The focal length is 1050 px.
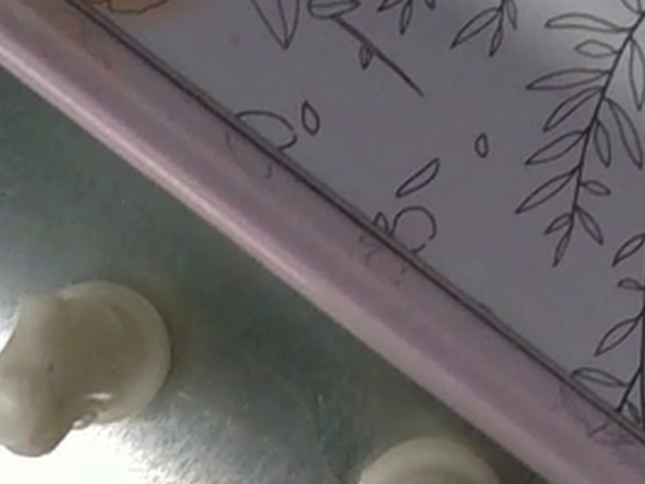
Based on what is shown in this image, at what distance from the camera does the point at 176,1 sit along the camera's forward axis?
0.141 metres

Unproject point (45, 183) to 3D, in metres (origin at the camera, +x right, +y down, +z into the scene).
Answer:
(-0.035, -0.007, 0.139)

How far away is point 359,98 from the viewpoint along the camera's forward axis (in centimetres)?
13.8

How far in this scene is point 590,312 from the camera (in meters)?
0.134

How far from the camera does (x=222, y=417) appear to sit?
0.137 meters

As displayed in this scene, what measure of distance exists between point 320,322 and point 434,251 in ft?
0.058

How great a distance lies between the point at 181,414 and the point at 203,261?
0.020 m

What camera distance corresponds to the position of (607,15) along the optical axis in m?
0.133

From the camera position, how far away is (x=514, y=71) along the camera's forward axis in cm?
13.5

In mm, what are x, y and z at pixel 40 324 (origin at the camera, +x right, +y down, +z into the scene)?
(-30, 9, 116)

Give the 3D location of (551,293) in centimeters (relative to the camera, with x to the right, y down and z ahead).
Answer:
(3.0, 0.7, 13.5)

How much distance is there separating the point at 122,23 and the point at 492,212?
2.15 inches

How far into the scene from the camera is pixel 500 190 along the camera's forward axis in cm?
13.5

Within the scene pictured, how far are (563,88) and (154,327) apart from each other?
60 mm

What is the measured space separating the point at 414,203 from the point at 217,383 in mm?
35

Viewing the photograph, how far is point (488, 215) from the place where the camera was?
13.6 centimetres

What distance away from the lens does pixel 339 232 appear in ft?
0.431
